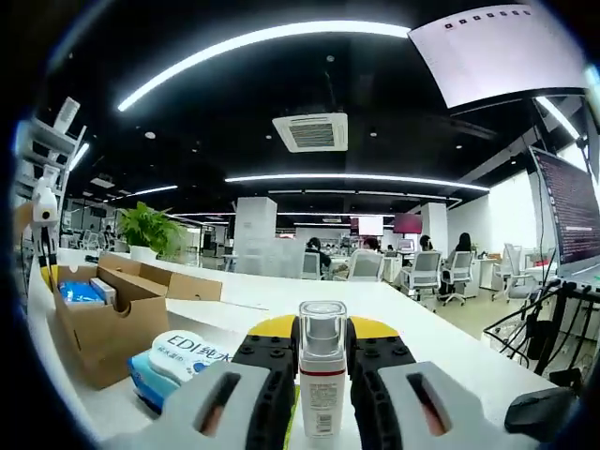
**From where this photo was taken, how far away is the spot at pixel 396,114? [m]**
2.26

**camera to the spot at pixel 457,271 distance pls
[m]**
2.75

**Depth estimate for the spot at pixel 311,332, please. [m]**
0.10

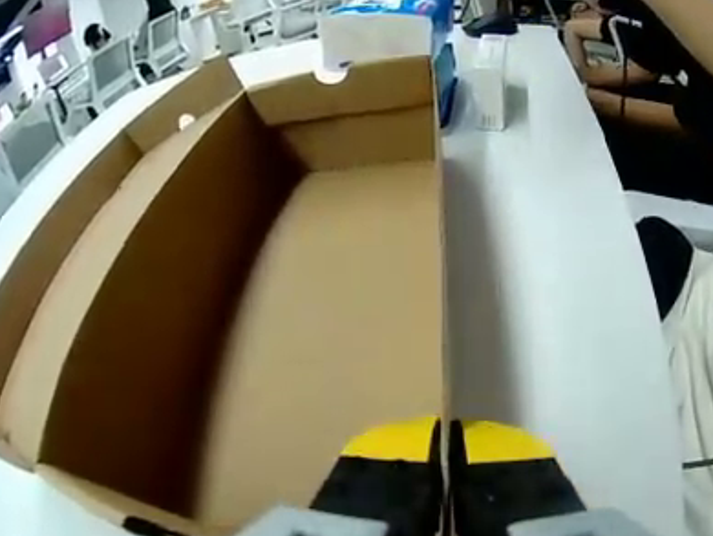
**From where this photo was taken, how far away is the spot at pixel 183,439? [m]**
0.19

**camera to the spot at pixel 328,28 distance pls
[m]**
0.28

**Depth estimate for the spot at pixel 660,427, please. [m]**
0.13

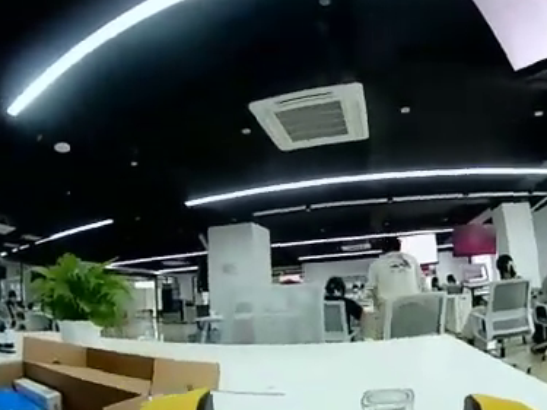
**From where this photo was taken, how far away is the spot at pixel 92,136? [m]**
3.00

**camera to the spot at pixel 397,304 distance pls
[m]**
2.01

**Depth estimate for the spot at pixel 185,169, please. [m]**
3.91

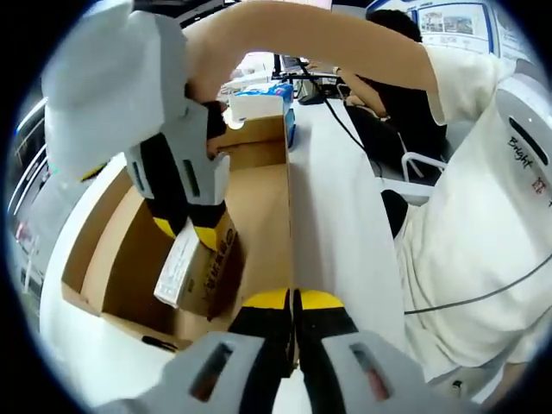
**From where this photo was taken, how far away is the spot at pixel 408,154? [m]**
0.59

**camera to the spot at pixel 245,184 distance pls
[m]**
0.27

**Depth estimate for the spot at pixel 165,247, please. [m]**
0.18

